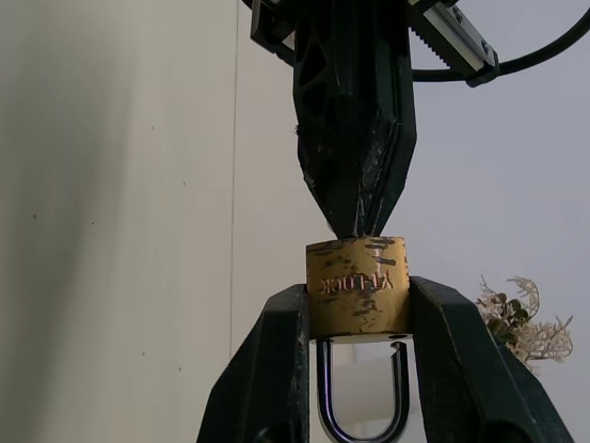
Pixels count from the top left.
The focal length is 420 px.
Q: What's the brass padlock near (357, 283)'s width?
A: approximately 2.3 centimeters
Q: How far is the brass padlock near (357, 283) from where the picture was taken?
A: approximately 9.3 centimeters
